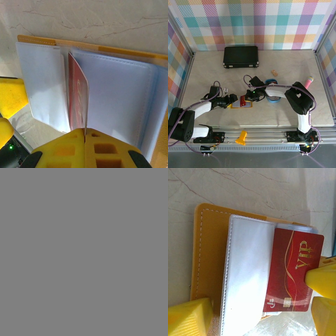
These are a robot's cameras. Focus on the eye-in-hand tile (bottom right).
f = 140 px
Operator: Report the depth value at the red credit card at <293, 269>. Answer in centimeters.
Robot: 13.3
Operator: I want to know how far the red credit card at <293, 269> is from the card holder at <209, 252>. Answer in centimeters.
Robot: 8.4
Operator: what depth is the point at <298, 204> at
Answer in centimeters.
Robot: 15.3
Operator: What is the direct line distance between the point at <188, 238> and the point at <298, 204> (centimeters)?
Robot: 12.4
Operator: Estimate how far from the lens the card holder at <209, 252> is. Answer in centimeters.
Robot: 8.5
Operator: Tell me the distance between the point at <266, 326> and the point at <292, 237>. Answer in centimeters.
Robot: 10.7
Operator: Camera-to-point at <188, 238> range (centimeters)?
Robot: 8.1
